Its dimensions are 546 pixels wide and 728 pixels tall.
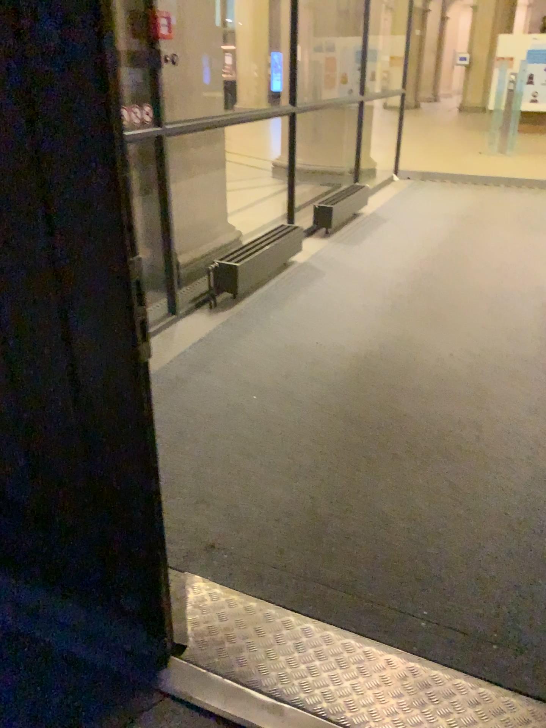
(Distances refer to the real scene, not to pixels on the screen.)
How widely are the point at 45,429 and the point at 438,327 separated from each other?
2.84 meters

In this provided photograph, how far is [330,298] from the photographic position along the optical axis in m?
4.18

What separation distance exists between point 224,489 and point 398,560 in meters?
0.71

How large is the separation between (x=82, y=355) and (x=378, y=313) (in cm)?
290

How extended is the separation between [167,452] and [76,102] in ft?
5.73

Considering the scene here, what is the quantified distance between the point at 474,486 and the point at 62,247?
184 centimetres

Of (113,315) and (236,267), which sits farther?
(236,267)

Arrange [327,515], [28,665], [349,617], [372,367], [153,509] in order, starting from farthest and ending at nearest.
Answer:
[372,367], [327,515], [349,617], [28,665], [153,509]

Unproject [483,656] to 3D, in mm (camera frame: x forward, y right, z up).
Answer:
(1663, 583, -828)

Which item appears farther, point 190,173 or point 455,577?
point 190,173

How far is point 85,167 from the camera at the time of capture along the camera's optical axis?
106 cm

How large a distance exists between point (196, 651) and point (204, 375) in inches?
66.2

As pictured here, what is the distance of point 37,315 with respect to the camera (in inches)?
48.8

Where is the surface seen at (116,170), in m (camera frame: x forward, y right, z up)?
(1.05, -0.27, 0.32)

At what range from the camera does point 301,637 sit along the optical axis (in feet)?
5.58

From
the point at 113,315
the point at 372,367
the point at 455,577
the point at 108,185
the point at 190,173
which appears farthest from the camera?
the point at 190,173

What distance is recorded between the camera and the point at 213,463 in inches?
97.5

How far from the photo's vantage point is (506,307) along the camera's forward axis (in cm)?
401

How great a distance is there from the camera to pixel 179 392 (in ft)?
9.79

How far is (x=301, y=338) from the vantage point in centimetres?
359

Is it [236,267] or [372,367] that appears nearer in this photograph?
[372,367]

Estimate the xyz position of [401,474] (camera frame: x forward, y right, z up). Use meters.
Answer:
(2.41, 0.52, -0.47)

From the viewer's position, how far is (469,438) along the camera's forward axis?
2648 millimetres
